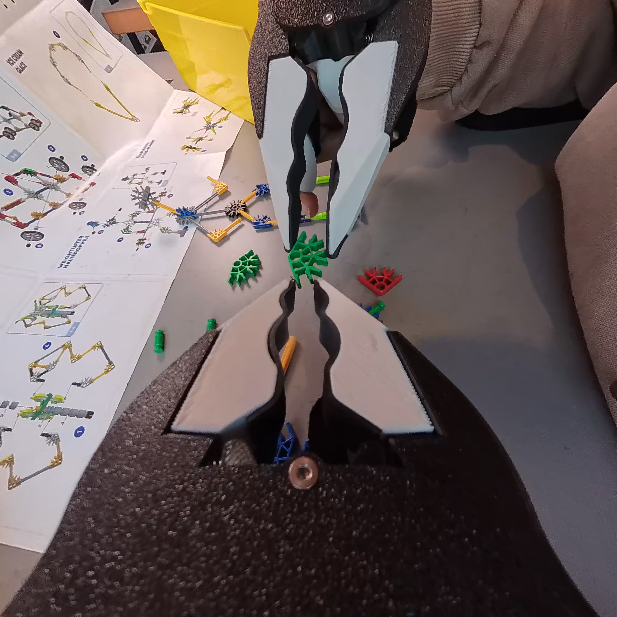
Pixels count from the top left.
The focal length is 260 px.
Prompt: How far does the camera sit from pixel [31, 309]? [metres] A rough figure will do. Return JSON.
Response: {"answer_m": 0.24}

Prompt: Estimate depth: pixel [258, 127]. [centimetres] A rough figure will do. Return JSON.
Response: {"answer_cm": 15}

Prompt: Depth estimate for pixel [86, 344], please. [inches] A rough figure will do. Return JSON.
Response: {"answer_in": 8}

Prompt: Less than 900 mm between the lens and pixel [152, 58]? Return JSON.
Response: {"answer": true}

